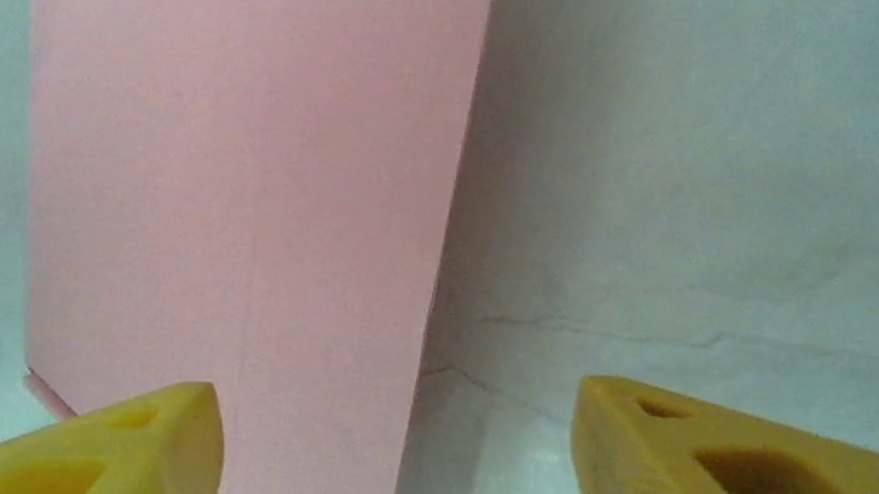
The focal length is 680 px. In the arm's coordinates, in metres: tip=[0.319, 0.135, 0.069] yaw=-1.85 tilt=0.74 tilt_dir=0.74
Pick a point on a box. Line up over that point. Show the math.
Box: at (255, 179)
Spot straight below the gripper: (577, 305)
Offset right in the image ≈ -0.049 m
Offset up in the image ≈ 0.027 m
Image right, in the arm's axes = (cos(yaw), sin(yaw)) = (cos(-1.85), sin(-1.85)) = (-0.276, -0.961)
Image up, in the arm's axes = (-sin(yaw), cos(yaw)) = (0.961, -0.276)
Move = offset right × image right + offset up × image up = -0.049 × (-0.276, -0.961) + 0.027 × (0.961, -0.276) = (0.039, 0.040) m
New position = tip + move = (0.319, 0.135) + (0.039, 0.040) = (0.358, 0.175) m
Length of the move = √(0.039² + 0.040²) = 0.056 m
Lined up before the move (within 0.02 m)? 0.056 ≥ 0.02, so no
